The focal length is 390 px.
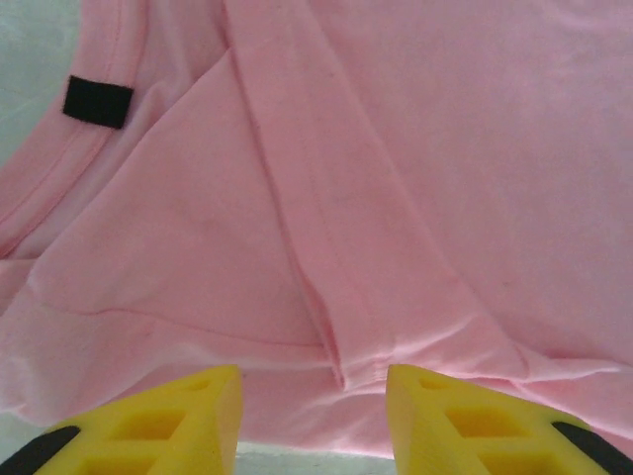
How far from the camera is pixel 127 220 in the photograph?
153 mm

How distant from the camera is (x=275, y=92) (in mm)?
161

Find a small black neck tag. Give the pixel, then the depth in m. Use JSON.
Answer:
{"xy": [97, 101], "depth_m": 0.147}

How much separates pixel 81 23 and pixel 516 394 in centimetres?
24.7

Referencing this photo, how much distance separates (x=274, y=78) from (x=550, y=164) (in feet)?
0.454

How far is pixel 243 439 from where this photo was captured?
16.8cm

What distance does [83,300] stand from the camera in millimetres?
152

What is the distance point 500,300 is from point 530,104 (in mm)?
95

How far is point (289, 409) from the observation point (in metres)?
0.171

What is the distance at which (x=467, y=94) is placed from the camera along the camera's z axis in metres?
0.177

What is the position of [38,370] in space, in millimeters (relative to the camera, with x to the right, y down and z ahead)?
(-107, 52, 151)

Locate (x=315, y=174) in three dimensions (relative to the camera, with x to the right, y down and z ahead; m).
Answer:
(0.002, -0.027, 0.166)

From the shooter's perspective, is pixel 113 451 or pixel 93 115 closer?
pixel 113 451

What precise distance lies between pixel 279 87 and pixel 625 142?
0.583 feet

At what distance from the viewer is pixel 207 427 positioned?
6.7 centimetres

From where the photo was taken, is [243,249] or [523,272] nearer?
[243,249]

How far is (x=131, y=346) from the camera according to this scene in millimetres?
157

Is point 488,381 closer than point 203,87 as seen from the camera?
No
